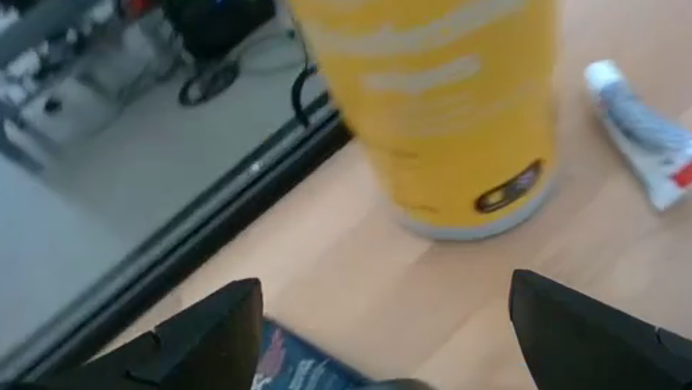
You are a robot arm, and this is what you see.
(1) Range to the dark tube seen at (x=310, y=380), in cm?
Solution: 21.9 centimeters from the camera.
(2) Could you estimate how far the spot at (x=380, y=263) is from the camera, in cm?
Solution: About 26.9 centimeters from the camera.
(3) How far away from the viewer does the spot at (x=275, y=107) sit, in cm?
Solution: It's about 190.6 centimeters away.
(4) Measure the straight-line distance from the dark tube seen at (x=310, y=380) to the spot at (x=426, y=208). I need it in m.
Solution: I'd say 0.104 meters.
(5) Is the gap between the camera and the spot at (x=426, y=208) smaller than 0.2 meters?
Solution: no
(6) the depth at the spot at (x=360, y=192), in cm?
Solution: It's roughly 30.7 centimeters from the lens.
